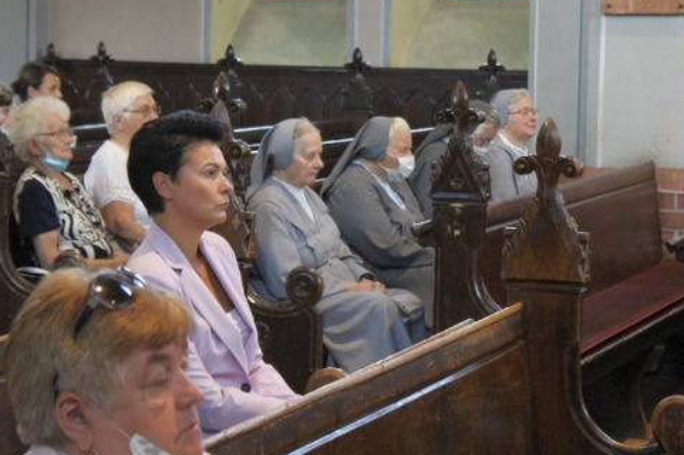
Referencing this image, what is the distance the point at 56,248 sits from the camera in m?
5.62

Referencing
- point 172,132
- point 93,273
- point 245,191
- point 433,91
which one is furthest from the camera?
point 433,91

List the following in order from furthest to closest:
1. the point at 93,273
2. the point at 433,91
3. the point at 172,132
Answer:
the point at 433,91
the point at 172,132
the point at 93,273

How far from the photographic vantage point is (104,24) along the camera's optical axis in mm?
13516

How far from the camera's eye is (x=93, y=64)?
13206 millimetres

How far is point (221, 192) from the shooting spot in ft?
11.5

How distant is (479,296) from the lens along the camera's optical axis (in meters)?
5.53

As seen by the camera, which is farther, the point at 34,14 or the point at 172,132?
the point at 34,14

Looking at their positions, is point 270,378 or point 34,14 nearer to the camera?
point 270,378

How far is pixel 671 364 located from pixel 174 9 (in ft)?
24.5

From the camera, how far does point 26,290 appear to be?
5.30 metres

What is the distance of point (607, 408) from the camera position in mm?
6697

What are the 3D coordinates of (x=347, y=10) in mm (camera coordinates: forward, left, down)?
(13049, -46, -1746)

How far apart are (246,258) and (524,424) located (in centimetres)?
148

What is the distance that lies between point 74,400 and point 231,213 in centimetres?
313

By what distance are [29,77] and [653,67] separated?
3.66 meters

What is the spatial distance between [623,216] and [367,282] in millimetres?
1390

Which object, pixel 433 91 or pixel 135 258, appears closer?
pixel 135 258

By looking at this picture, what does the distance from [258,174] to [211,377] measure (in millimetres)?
2789

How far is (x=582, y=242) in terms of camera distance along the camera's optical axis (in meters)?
4.10

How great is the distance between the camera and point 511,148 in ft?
25.0

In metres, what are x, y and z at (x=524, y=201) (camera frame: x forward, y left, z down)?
(6.11, -0.68, -0.10)

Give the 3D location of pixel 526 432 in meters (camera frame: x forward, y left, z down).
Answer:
(3.99, -0.45, 0.50)
